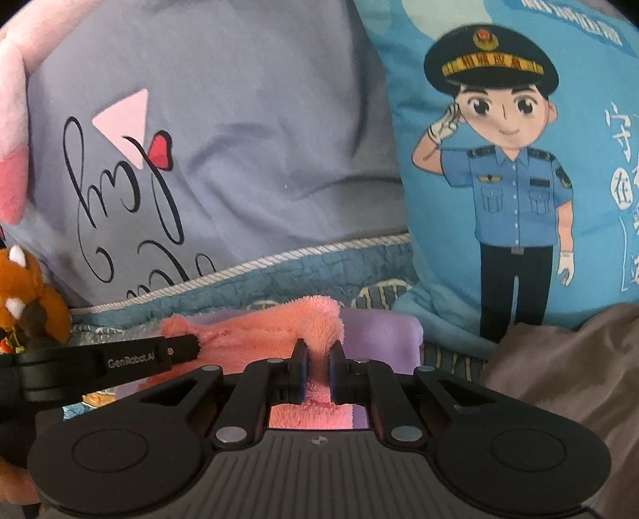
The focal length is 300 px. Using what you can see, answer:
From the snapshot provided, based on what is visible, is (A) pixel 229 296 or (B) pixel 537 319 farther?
(A) pixel 229 296

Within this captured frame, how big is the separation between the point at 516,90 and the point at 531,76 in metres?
0.020

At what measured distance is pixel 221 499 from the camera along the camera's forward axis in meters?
0.037

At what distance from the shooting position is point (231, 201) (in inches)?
11.85

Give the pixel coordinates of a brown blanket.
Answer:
(567, 379)

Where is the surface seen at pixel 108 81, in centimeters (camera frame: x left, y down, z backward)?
(25.4, -23.6, -22.7)

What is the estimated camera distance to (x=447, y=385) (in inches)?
3.06

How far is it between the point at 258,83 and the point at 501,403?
297mm

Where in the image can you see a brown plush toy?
(28,296)

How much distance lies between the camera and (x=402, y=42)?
16.8 centimetres

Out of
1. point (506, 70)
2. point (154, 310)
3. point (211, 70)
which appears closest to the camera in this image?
point (506, 70)

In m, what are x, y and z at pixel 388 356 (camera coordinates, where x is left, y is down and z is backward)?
(-0.040, 0.046, -0.167)

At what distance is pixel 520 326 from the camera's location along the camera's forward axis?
0.164 meters

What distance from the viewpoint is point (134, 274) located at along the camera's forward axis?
14.50 inches

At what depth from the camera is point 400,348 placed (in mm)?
169

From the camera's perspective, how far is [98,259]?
1.192 feet

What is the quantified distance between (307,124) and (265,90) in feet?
0.178

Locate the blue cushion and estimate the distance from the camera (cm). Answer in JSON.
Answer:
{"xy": [519, 180], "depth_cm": 15.6}

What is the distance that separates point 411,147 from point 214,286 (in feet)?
0.866

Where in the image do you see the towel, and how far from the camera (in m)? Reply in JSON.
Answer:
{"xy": [256, 331], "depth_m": 0.167}

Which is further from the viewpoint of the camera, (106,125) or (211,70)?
(106,125)
